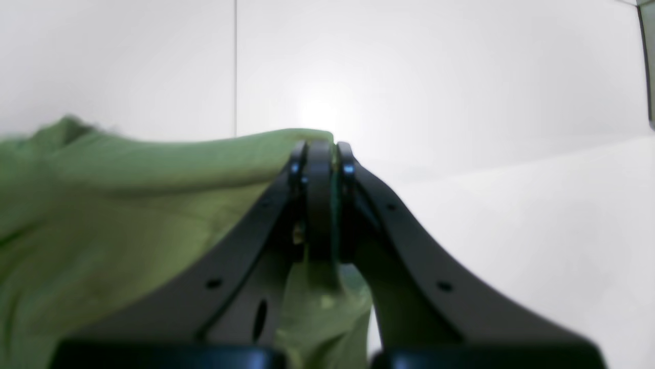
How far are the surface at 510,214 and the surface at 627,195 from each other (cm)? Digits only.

9.0

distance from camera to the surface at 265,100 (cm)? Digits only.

21.3

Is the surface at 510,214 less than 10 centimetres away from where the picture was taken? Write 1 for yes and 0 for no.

0

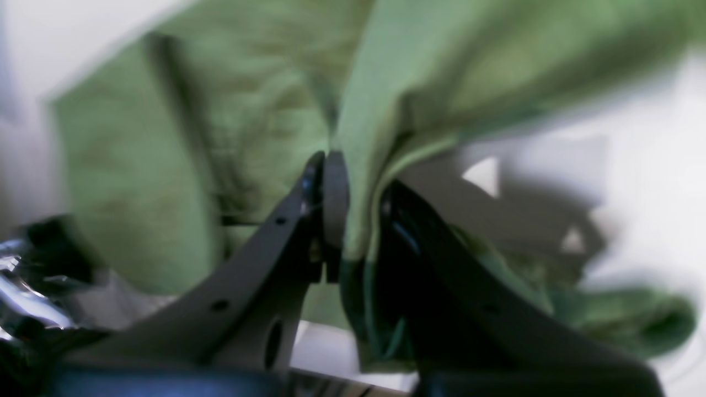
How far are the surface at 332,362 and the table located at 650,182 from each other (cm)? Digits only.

24.9

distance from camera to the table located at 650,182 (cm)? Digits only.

13.4

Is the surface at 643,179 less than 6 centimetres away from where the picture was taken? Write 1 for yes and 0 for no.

0

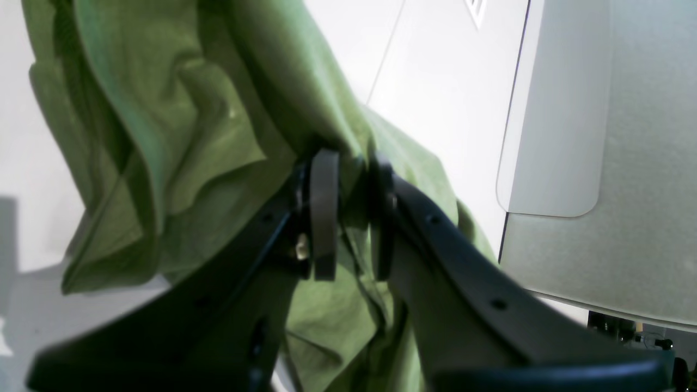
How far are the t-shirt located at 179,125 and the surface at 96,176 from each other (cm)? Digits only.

3.2

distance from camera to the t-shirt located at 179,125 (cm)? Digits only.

11.2

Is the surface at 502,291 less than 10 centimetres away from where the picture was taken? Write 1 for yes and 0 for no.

1

